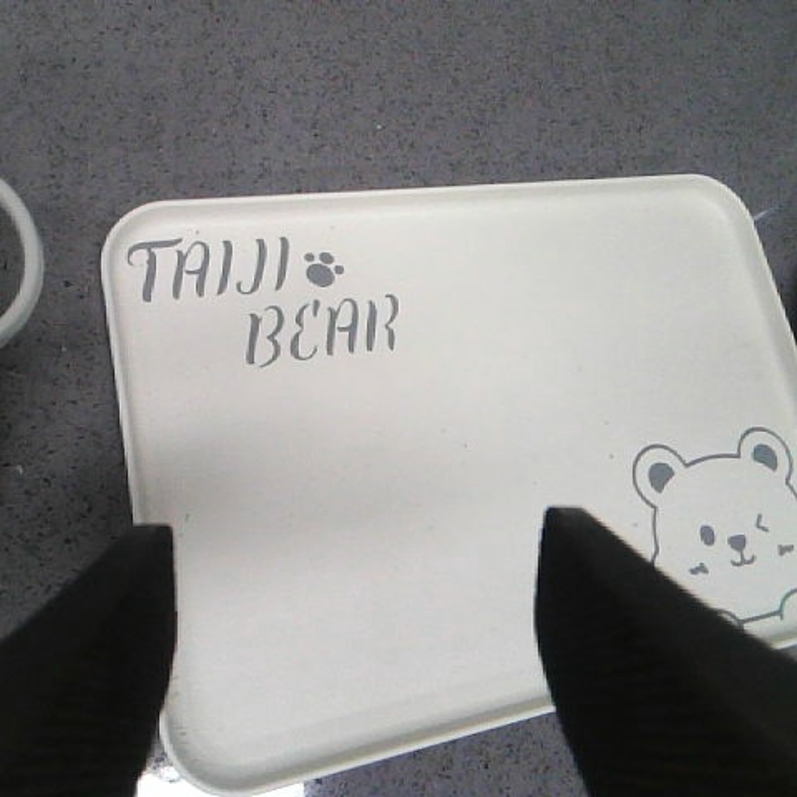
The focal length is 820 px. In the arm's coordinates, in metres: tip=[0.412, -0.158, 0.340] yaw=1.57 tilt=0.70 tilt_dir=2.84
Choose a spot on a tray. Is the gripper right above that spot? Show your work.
Tray: pixel (366, 381)
Where the gripper would land: (190, 589)
Error right in the image ~ 0.079 m
Error up in the image ~ 0.099 m
Image right, in the arm's axes = (cos(yaw), sin(yaw)) = (cos(1.57), sin(1.57)) = (0.001, 1.000)
Image up, in the arm's axes = (-sin(yaw), cos(yaw)) = (-1.000, 0.001)
Move = error right * image right + error up * image up = 0.079 * (0.001, 1.000) + 0.099 * (-1.000, 0.001) = (-0.099, 0.079) m
Goal = tip + move = (0.412, -0.158) + (-0.099, 0.079) = (0.313, -0.079) m
Distance to move = sqrt((-0.099)**2 + 0.079**2) = 0.127 m
Lined up (within 0.02 m)? 0.127 >= 0.02, so no
